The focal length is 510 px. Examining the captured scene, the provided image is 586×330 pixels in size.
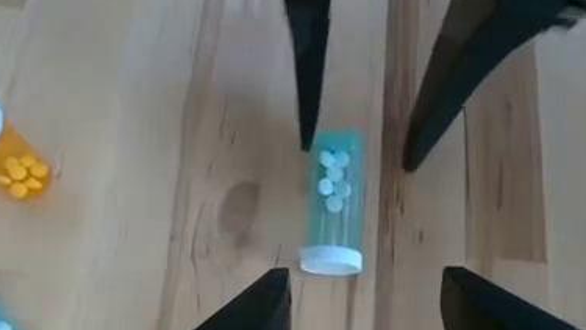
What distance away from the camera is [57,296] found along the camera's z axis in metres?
0.215

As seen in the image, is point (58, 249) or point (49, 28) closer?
point (58, 249)

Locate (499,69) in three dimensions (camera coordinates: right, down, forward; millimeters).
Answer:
(115, -53, 280)

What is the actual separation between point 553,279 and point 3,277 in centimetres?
25.1

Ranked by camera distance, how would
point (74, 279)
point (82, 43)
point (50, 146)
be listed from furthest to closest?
point (82, 43), point (50, 146), point (74, 279)

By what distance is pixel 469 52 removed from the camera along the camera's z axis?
0.595 ft

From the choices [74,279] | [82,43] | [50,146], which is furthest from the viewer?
[82,43]

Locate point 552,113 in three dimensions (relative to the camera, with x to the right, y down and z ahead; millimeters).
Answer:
(143, -29, 273)

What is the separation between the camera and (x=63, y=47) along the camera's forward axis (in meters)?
0.257

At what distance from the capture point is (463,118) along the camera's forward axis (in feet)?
0.873

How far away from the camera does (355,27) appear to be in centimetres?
27.9

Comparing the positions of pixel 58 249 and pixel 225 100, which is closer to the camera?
pixel 58 249

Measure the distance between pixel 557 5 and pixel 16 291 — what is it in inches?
9.31

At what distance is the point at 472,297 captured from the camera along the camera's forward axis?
0.086 m

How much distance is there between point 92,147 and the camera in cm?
24.0

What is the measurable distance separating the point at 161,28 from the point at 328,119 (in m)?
0.096

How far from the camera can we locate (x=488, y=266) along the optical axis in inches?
9.37

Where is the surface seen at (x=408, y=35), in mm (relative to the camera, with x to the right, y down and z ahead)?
(64, -71, 281)

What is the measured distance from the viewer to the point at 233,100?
256mm

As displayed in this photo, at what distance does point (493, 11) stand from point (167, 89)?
15.3 cm

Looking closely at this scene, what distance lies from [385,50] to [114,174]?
15.1cm

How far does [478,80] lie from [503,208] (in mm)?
90

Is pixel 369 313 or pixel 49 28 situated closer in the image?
pixel 369 313
